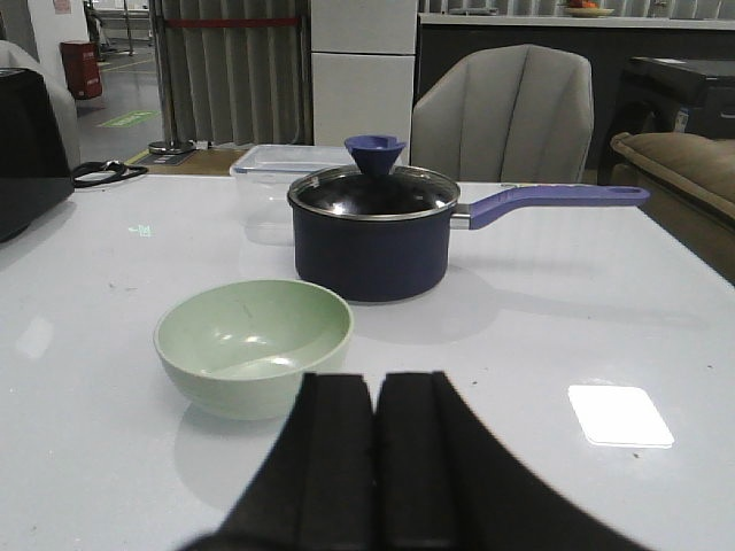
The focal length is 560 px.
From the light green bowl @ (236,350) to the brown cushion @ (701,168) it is 1295 mm.
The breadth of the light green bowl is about 125 mm.
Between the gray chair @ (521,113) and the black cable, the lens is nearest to the black cable.
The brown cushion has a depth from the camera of 1342 mm.
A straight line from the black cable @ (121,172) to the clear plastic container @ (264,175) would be 350 mm long.
